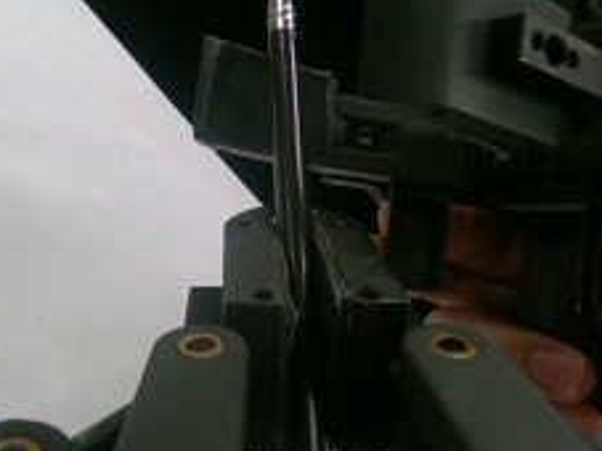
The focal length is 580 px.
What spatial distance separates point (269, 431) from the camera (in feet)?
0.27

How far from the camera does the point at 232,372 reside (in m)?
0.07

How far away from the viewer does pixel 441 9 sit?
0.278 feet

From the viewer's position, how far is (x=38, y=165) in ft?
0.88

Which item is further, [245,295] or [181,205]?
[181,205]

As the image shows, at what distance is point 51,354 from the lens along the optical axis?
0.614ft

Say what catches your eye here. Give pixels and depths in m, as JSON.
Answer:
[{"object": "stem", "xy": [282, 133], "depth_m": 0.101}]

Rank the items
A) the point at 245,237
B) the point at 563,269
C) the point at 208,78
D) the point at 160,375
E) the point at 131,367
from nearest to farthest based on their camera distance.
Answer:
the point at 160,375, the point at 245,237, the point at 208,78, the point at 563,269, the point at 131,367

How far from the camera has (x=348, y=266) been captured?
91mm

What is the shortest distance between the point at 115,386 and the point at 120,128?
23.3 cm

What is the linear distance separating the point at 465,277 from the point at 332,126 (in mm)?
69

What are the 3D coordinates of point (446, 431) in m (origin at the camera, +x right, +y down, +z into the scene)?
(0.015, 0.022, 0.063)

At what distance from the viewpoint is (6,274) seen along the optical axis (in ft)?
0.65

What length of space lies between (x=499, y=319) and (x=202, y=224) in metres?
0.24

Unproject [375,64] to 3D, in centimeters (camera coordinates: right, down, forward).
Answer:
(1.0, -2.3, 8.6)

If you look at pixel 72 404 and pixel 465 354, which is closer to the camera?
pixel 465 354

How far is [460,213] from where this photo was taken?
7.22 inches
